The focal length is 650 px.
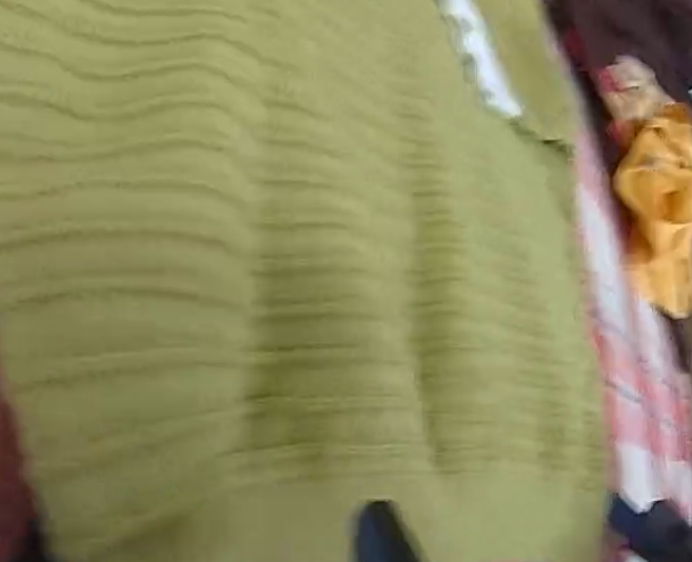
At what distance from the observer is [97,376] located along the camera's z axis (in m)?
0.12

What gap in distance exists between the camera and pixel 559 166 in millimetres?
430

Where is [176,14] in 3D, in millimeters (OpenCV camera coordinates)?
(-45, -77, 170)

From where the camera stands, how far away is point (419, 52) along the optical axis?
30.5 cm

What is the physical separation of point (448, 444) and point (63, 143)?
0.520 feet

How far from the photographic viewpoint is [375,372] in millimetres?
184

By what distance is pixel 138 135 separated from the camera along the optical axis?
14.7 cm

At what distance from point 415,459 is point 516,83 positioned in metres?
0.29

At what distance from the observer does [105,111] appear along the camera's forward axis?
14.2 cm

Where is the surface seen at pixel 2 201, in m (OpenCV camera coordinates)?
(-0.067, -0.018, 0.116)

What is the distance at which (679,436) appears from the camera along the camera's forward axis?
67.9 cm

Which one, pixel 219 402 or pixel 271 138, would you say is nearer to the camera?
pixel 219 402

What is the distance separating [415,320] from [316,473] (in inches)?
3.15

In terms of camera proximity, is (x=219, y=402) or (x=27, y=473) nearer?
(x=27, y=473)

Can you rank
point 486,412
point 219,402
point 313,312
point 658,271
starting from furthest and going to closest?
point 658,271
point 486,412
point 313,312
point 219,402

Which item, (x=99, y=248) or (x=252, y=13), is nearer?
(x=99, y=248)

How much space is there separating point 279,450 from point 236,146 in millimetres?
80

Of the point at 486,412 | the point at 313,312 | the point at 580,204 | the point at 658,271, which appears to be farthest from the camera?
the point at 658,271

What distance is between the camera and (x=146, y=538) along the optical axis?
115mm

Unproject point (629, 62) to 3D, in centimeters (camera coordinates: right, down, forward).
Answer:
(30.3, -23.1, 61.0)

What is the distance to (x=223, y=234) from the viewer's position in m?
0.15

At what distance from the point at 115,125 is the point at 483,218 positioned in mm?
206

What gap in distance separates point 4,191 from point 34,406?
45mm
